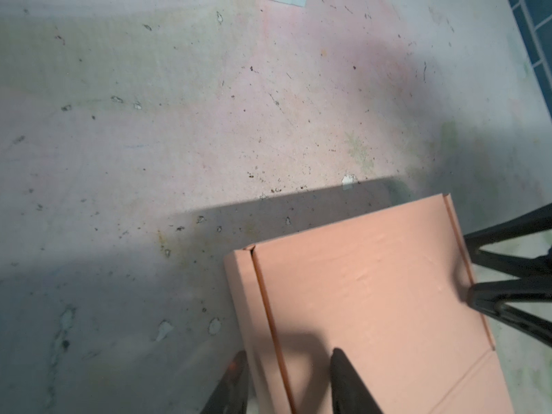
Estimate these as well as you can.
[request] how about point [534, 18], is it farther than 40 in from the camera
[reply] No.
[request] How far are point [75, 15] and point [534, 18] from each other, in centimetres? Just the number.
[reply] 78.1
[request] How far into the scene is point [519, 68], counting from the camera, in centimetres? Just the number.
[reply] 40.8
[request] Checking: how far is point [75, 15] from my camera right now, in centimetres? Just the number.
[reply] 13.4
